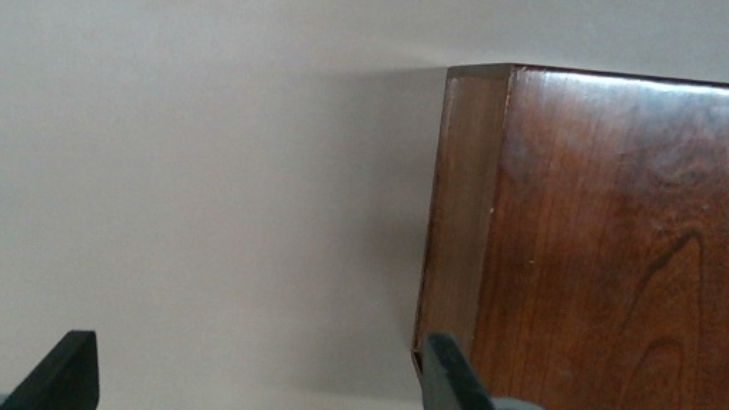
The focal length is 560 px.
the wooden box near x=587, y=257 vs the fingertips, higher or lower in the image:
higher
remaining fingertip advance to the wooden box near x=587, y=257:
26.6 cm
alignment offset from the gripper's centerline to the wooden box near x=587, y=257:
right: 24.0 cm; down: 4.4 cm
